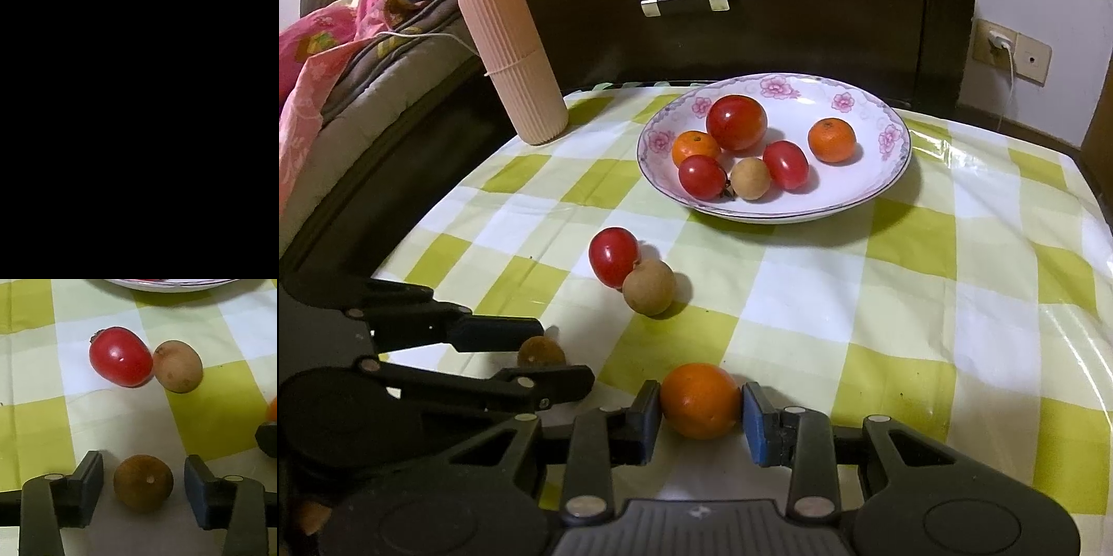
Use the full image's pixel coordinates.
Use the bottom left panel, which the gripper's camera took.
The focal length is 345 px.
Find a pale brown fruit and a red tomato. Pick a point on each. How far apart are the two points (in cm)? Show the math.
Pale brown fruit: at (177, 366), depth ≈ 18.2 cm
Red tomato: at (120, 357), depth ≈ 18.1 cm
Offset across the image ≈ 3.1 cm
Depth offset = 18.2 − 18.1 = 0.1 cm
Total distance = √(offset across the image² + depth offset²) = √(3.1² + 0.1²) = 3.1 cm
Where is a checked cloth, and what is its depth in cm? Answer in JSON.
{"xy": [9, 359], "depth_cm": 20.7}
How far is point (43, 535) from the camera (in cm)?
7.2
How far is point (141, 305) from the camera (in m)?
0.23
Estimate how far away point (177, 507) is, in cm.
16.0
